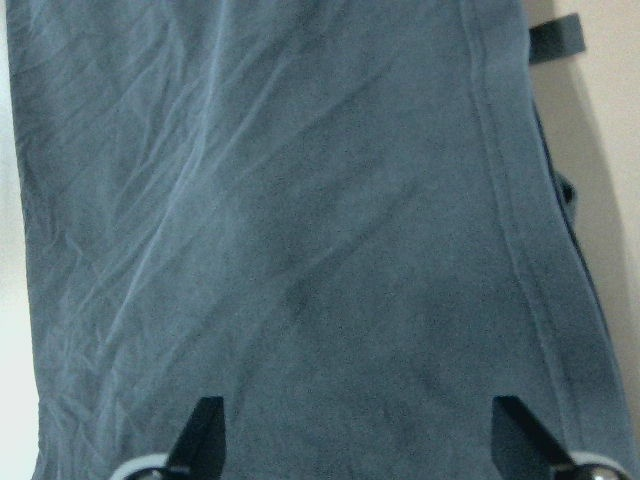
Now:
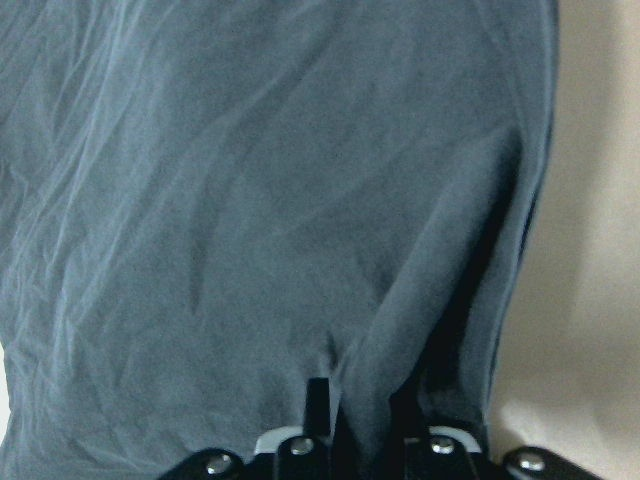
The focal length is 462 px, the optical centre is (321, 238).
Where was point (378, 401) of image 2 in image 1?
out of view
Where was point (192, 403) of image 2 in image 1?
out of view
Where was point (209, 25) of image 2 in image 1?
[278, 195]
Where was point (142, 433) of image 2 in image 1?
out of view
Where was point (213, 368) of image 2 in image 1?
out of view
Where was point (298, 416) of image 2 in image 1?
out of view
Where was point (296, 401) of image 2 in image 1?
out of view
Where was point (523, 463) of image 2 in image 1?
on the gripper
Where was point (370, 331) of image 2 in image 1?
out of view
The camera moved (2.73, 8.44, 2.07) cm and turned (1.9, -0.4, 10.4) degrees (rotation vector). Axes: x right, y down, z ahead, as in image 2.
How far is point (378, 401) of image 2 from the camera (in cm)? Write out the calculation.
Same point in image 1: out of view, so can't triangulate
Depth by eye ≈ 14.8 cm
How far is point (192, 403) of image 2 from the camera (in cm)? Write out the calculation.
Same point in image 1: out of view, so can't triangulate
Depth by eye ≈ 21.7 cm
